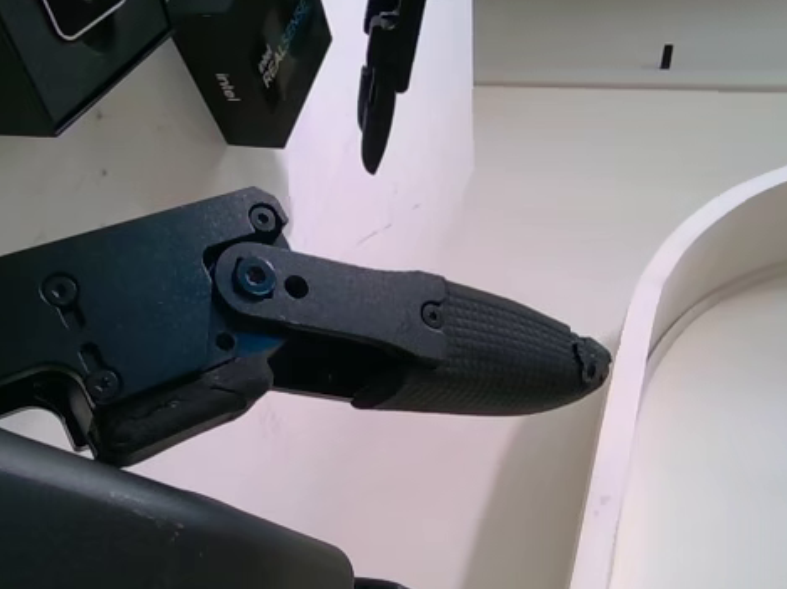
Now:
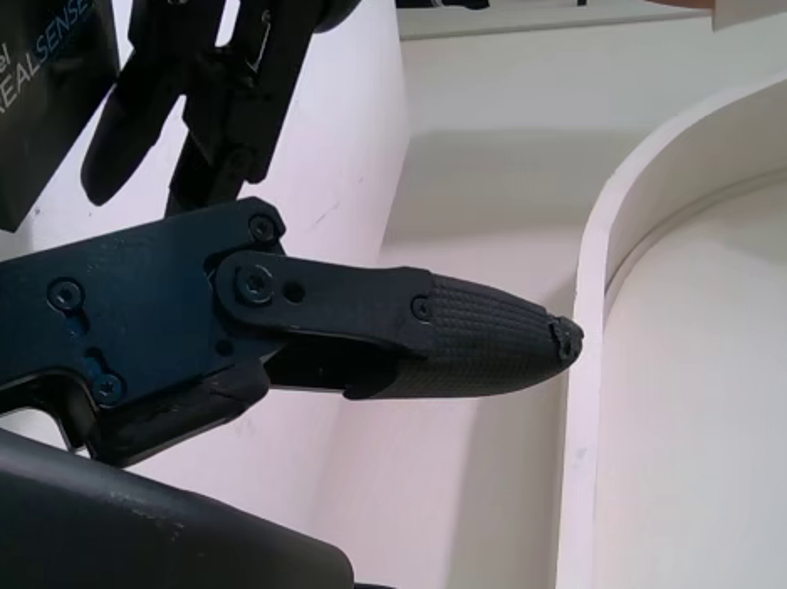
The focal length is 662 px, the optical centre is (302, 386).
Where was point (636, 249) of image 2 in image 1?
[690, 311]
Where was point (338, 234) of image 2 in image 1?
[386, 252]
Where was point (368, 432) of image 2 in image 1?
[395, 457]
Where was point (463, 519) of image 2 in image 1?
[479, 556]
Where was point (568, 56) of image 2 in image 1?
[644, 115]
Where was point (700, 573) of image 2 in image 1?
out of view
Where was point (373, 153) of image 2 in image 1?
[432, 181]
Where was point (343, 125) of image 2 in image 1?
[405, 148]
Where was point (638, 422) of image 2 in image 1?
[670, 482]
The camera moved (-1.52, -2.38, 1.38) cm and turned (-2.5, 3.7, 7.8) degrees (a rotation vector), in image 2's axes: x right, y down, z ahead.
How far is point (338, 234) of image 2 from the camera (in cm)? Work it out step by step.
Match in image 1: (386, 252)
Lens distortion: small
Without the rotation = (386, 252) rotated by (2.5, -3.7, -7.8) degrees = (323, 215)
Shift in y = 215 − 234 = -19 px
Pixels from centre = 215 − 386 = -171 px
Depth = (focal length × move down − pixels from centre × move ahead) / shift = (662 × (-2.38) − (-171) × 1.38) / (-19) = (-1575.56 − (-235.98)) / (-19) = -1339.58 / (-19) = 70.5 cm
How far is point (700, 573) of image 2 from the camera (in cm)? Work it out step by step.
Match in image 1: out of view, so can't triangulate
Depth by eye ≈ 80.6 cm
